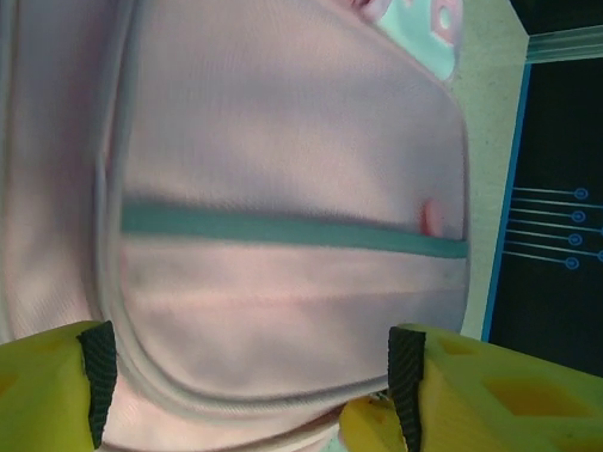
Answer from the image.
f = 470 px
Operator: How far away does the bag at (180, 130) sit from the point where this was shot?
Robot: 150 millimeters.
Operator: Check: the bag at (180, 130) lies to the left of the end effector?
Robot: Yes.
